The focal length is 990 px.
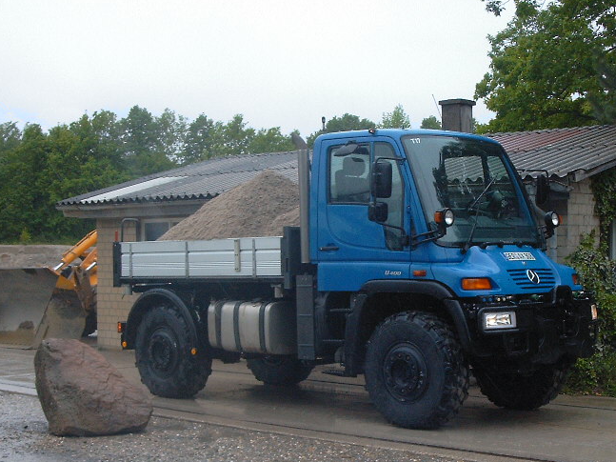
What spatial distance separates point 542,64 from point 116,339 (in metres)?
12.9

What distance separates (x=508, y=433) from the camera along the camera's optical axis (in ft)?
31.6

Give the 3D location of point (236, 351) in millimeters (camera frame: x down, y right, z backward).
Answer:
(1437, -847, -11758)

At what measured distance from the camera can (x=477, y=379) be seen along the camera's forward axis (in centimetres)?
1105

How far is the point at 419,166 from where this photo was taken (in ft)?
33.2

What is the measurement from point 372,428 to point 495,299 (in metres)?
1.90

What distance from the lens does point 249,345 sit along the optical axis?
37.6 feet

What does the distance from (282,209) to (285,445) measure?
167 inches

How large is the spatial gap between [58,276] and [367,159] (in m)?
11.4

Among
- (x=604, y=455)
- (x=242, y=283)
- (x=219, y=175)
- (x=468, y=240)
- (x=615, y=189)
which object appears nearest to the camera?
(x=604, y=455)

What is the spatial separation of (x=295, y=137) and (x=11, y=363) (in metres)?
8.49

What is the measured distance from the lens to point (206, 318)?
12258 millimetres

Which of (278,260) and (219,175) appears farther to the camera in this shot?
(219,175)

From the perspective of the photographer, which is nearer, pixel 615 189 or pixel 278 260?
pixel 278 260

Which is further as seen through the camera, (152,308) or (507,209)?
(152,308)

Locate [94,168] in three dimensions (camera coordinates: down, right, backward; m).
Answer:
(-3.81, -12.98, -61.37)

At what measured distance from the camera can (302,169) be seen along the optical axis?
36.2ft

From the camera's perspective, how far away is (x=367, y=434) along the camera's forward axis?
9.72 meters

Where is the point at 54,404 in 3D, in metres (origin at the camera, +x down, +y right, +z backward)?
(1.69, -2.46, -9.69)

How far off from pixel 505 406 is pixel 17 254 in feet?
141

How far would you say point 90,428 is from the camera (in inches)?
377

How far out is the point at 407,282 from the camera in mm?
9870

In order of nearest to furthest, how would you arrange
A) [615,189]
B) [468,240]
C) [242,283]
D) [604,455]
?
[604,455] < [468,240] < [242,283] < [615,189]
